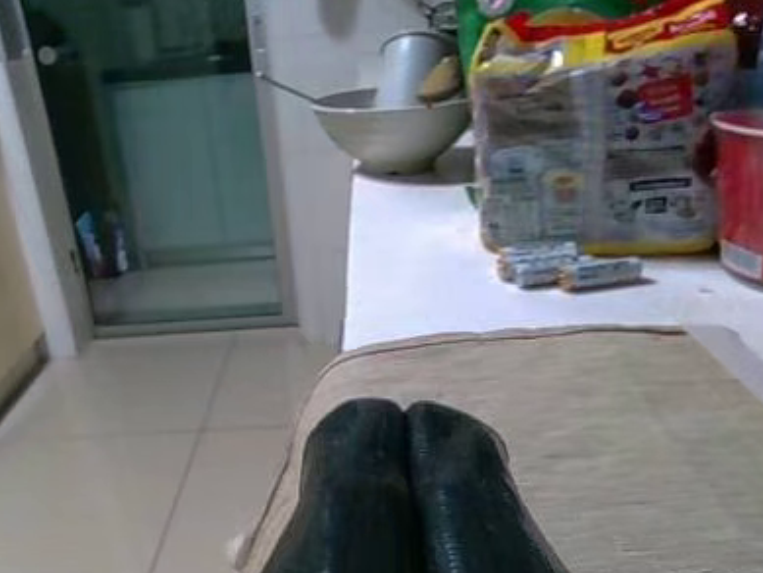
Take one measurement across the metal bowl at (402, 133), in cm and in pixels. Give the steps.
Actual size ≈ 12.4 cm
Edges: (322, 125), (456, 139)
Size in the image = sqrt((456 - 322)^2 + (139 - 125)^2) = 135 px
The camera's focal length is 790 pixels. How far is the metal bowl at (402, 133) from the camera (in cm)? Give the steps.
Depth = focal length * actual size / size in the image = 790 * 12.4 / 135 = 72.6 cm
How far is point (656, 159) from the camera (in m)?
0.46
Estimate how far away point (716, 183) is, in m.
0.46
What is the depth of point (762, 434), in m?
0.30
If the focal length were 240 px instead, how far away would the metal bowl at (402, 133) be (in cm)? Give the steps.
Depth = focal length * actual size / size in the image = 240 * 12.4 / 135 = 22.0 cm
